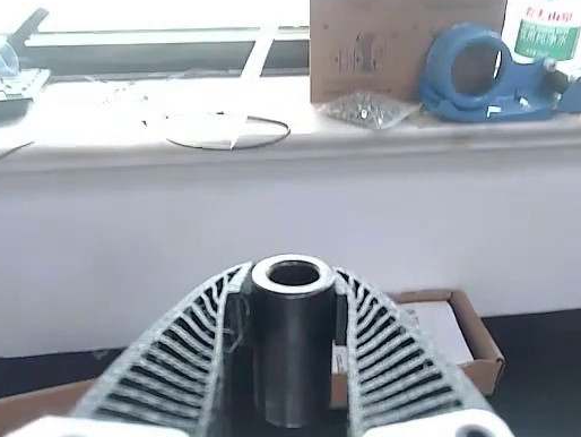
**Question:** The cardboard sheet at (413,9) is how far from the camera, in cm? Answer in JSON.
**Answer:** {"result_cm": 46.3}

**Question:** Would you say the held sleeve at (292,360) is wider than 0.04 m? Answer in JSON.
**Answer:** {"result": false}

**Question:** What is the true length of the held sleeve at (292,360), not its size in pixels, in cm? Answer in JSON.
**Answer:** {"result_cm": 4.4}

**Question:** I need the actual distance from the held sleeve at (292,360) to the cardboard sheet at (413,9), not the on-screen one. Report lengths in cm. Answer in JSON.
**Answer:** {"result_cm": 40.8}

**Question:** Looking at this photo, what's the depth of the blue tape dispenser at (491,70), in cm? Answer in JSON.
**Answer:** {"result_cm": 47.7}

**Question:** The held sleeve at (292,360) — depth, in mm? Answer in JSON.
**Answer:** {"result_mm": 125}

